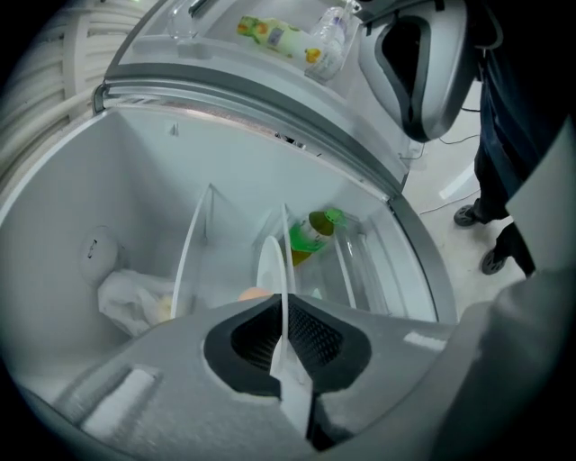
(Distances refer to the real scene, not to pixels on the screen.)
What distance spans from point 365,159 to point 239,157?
29.7cm

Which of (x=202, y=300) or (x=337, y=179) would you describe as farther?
(x=202, y=300)

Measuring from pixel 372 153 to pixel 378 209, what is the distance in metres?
0.219

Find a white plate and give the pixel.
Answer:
(267, 266)

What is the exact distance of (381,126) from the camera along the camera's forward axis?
244 mm

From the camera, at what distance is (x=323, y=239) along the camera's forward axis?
0.378m

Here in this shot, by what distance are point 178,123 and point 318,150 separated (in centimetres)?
28.5

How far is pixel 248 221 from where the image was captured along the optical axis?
0.435 meters

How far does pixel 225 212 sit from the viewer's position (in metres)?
0.394

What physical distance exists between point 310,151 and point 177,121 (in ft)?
0.890

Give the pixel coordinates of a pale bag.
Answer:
(131, 301)

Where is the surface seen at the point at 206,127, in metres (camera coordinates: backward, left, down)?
(-0.196, 0.150, -0.190)

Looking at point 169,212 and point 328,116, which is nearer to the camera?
point 328,116

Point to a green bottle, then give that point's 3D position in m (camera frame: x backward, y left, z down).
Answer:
(310, 237), at (-0.378, -0.068, 0.023)

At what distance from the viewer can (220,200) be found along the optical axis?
0.350 metres

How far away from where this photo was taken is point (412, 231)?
32.4 centimetres

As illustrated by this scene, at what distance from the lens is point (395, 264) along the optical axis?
0.330 metres

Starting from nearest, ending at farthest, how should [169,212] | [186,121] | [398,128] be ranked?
[186,121] < [398,128] < [169,212]

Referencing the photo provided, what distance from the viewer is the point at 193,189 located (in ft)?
1.004

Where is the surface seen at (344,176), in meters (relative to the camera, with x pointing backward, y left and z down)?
(-0.320, -0.147, -0.137)
